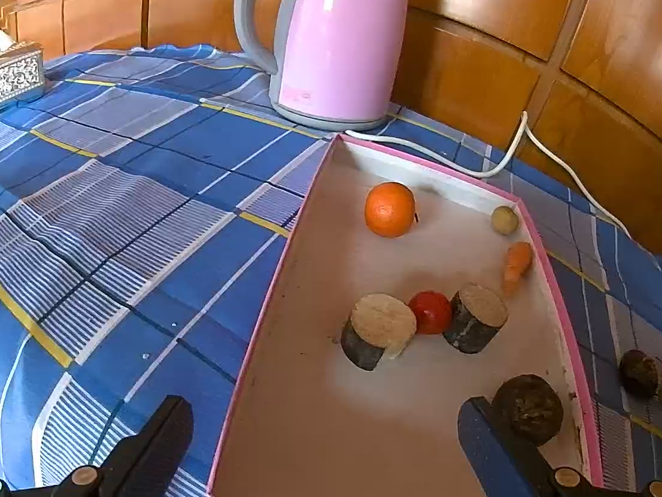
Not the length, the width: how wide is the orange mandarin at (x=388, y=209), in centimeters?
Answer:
3.5 cm.
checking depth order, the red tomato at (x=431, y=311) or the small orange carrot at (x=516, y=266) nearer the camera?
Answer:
The red tomato.
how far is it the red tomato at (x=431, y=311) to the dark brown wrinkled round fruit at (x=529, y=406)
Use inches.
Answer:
2.9 in.
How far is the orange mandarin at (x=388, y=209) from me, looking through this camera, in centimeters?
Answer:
23.7 cm.
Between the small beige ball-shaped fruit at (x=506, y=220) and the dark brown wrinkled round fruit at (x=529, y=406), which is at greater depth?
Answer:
The small beige ball-shaped fruit.
